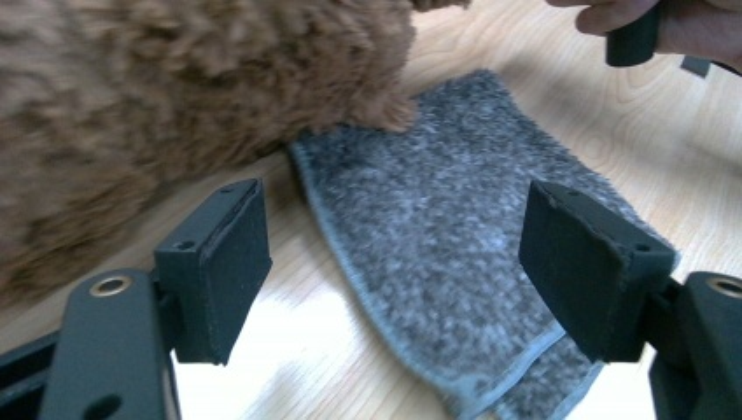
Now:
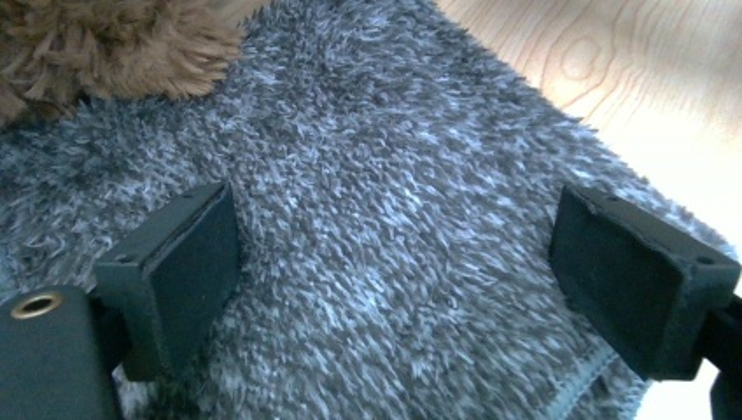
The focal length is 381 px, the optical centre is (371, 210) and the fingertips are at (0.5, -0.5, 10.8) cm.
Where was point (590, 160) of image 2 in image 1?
[606, 192]
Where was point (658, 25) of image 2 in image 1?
[638, 137]
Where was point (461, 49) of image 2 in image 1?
[532, 131]
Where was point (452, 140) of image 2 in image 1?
[531, 175]
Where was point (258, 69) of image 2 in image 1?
[424, 124]
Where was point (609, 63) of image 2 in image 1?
[611, 152]
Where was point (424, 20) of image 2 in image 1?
[511, 112]
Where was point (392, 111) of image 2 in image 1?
[500, 156]
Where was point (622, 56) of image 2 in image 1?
[618, 149]
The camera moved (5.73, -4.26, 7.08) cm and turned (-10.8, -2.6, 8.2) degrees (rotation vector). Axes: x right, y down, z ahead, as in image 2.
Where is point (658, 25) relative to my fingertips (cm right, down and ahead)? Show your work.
Same point in image 1: (638, 137)
Lens distortion: small
Without the rotation = (638, 137) rotated by (10.8, 2.6, -8.2) degrees = (664, 11)
Disparity in y = 11 - 25 = -14 px
Pixels from centre = 11 - 210 = -199 px
Depth = (focal length * move down - pixels from centre * move ahead) / disparity = (381 * (-4.26) - (-199) * 7.08) / (-14) = (-1623.06 - (-1408.92)) / (-14) = -214.14 / (-14) = 15.3 cm
Right of the camera ≈ 11.6 cm
Down from the camera ≈ -7.5 cm
From the fingertips = (right, down, depth) - fingertips = (11.6, -7.5, 15.3) - (0.5, -0.5, 10.8) = (11.1, -7.0, 4.5) cm
Would the fingertips close on that exact spot? no
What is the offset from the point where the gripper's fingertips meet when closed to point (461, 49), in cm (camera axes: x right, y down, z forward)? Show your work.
Same point in image 1: (532, 131)
Lens distortion: small
Without the rotation = (532, 131) rotated by (10.8, 2.6, -8.2) degrees = (545, 24)
Disparity in x = 545 - 461 = 84 px
Pixels from centre = 545 - 371 = 174 px
Depth = (focal length * move right - pixels from centre * move ahead) / disparity = (381 * 5.73 - 174 * 7.08) / 84 = (2183.13 - 1231.92) / 84 = 951.21 / 84 = 11.3 cm
Right of the camera = (x - centre x) * depth / focal length = (461 - 371) * 11.3 / 381 = 2.7 cm
Down from the camera = (y - centre y) * depth / focal length = (49 - 210) * 11.3 / 381 = -4.8 cm
From the fingertips = (right, down, depth) - fingertips = (2.7, -4.8, 11.3) - (0.5, -0.5, 10.8) = (2.2, -4.3, 0.5) cm
Would the fingertips close on that exact spot? no
